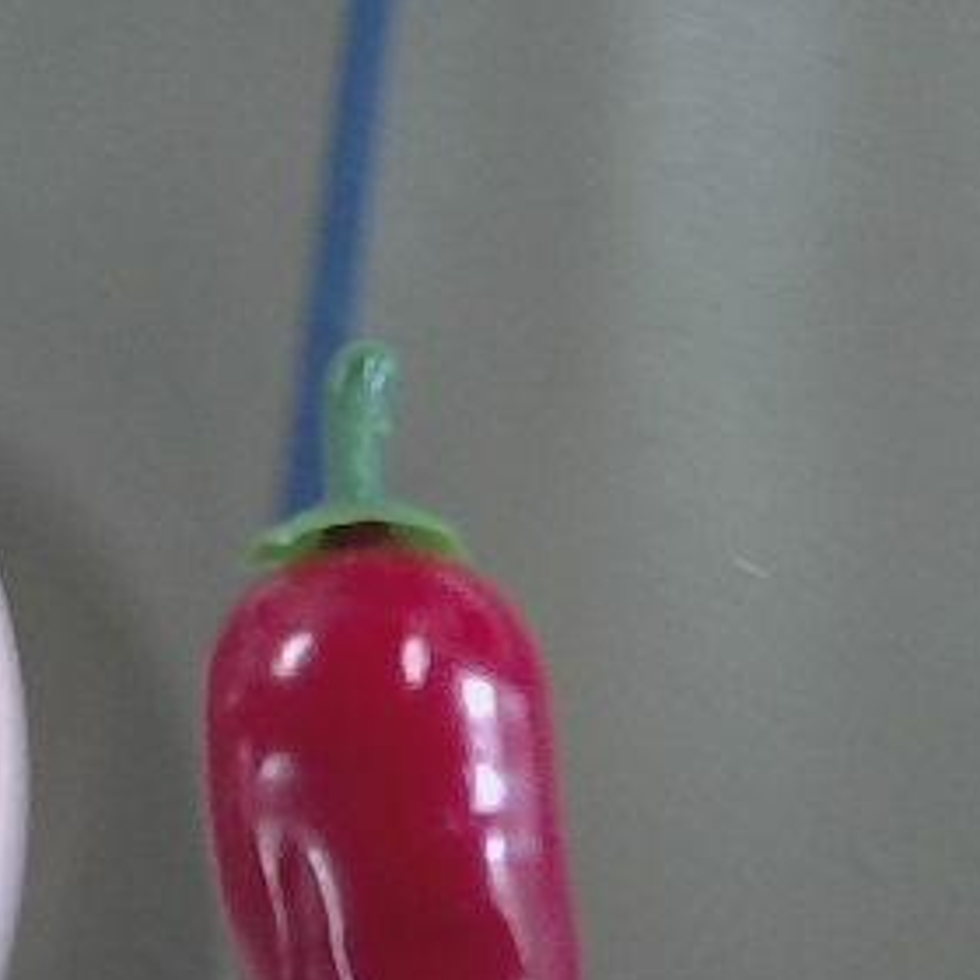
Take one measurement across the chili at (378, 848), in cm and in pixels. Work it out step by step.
True span ~ 3.1 cm
Edges: (213, 867), (558, 828)
Span in pixels = sqrt((558 - 213)**2 + (867 - 828)**2) = 347 px
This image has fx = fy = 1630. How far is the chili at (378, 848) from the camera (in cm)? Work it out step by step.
Depth = focal length * true span / span in pixels = 1630 * 3.1 / 347 = 14.6 cm
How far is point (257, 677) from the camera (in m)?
0.14
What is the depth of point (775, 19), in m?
0.32
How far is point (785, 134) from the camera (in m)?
0.31
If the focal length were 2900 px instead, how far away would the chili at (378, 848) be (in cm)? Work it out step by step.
Depth = focal length * true span / span in pixels = 2900 * 3.1 / 347 = 25.9 cm
